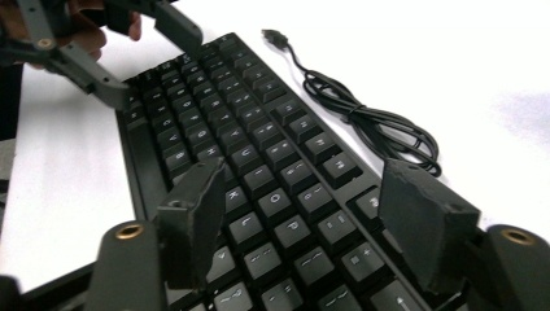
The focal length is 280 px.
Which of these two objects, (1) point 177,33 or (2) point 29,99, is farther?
(2) point 29,99

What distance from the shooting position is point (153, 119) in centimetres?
21.1

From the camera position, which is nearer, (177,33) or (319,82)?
(177,33)

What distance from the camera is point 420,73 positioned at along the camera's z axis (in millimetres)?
220

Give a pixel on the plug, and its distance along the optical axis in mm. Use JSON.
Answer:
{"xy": [275, 35], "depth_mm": 275}

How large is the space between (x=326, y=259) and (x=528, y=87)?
0.192m

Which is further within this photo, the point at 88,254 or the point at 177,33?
the point at 177,33

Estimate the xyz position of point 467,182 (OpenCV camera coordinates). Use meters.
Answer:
(0.109, 0.014, 0.158)

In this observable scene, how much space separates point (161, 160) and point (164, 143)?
0.040 ft

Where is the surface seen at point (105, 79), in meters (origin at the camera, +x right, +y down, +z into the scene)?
(-0.097, -0.045, 0.162)

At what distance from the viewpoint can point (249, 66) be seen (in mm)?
228

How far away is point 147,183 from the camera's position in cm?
17.4

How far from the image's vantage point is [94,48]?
22.2 centimetres

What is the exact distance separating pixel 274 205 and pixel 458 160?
0.377 ft

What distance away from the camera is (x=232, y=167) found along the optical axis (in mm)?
173

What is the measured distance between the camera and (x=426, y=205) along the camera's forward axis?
7.3cm

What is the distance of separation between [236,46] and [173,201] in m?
0.218

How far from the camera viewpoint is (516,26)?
0.773 feet
